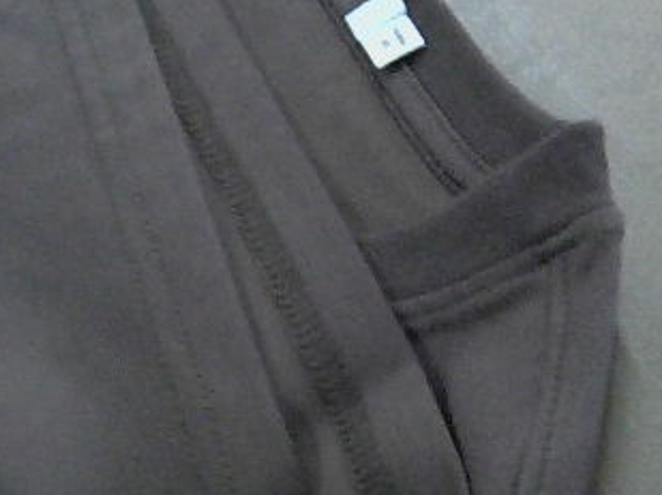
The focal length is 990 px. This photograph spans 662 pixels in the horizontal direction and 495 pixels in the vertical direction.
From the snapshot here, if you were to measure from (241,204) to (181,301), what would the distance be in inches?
1.00

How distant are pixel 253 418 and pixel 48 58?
4.22 inches

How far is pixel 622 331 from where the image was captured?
0.194m

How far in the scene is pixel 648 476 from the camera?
0.181 m

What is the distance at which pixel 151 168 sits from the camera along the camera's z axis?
0.229 m

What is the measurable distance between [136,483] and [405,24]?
0.119 meters

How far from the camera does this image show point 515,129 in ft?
0.705

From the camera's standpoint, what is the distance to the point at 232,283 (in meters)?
0.213

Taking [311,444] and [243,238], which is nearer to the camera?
[311,444]

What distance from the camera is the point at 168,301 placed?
21.4 cm

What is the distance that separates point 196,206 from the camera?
223 millimetres

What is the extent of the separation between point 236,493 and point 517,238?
0.254 ft

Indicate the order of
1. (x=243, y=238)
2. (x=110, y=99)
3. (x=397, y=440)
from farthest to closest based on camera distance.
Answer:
(x=110, y=99), (x=243, y=238), (x=397, y=440)

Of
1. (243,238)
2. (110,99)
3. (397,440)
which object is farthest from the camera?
(110,99)

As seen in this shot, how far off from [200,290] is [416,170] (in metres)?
0.054

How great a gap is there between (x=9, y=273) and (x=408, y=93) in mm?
97

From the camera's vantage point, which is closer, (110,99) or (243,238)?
(243,238)

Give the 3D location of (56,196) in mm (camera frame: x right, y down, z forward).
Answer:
(-62, -11, 230)

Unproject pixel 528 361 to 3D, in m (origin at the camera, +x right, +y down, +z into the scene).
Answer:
(0.039, 0.023, 0.195)

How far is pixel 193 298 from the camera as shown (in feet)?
0.700

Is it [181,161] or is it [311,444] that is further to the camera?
[181,161]

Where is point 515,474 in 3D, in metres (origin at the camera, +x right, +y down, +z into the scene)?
(0.035, 0.043, 0.185)

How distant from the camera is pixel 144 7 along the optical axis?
0.819 feet
